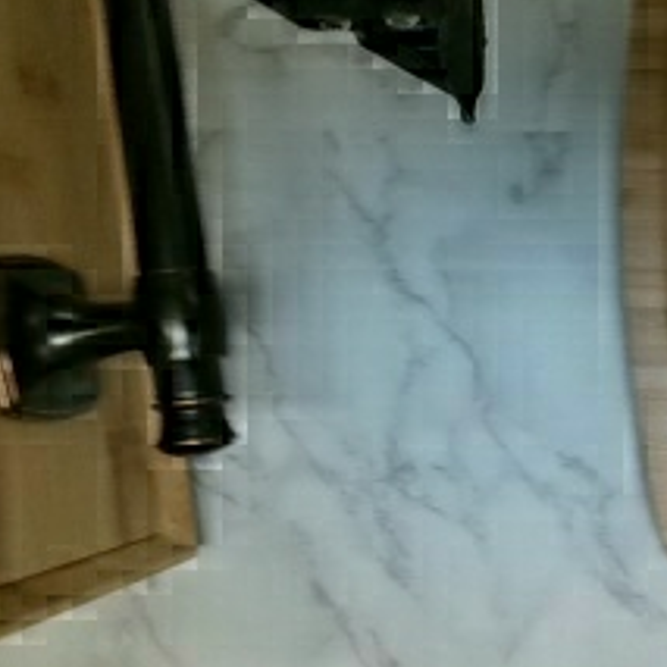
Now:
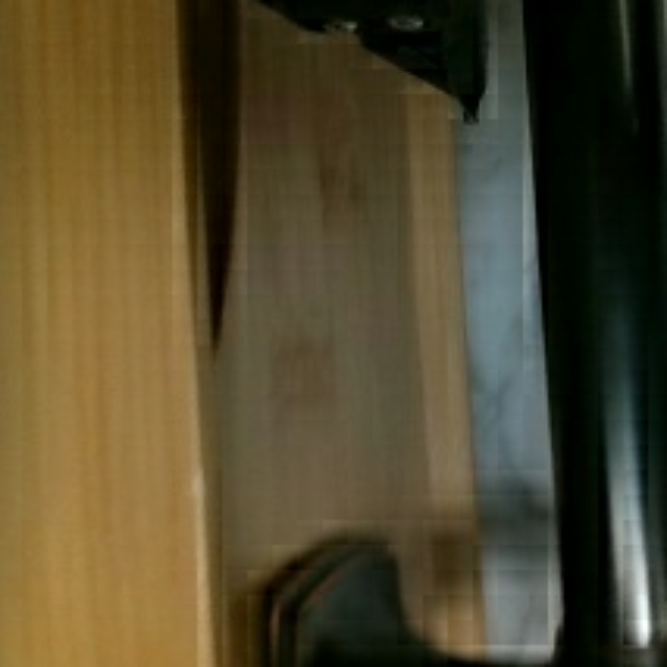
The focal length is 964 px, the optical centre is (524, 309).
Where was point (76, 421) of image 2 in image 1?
out of view
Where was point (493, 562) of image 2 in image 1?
hidden
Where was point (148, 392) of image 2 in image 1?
out of view
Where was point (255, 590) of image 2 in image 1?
out of view
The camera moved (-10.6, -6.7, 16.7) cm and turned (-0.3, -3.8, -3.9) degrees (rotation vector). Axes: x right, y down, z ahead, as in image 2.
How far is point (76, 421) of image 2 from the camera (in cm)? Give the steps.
In image 1: out of view, so can't triangulate
Depth by eye: about 11.2 cm
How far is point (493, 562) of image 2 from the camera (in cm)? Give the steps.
In image 1: hidden, so can't triangulate
Depth by eye: about 23.6 cm
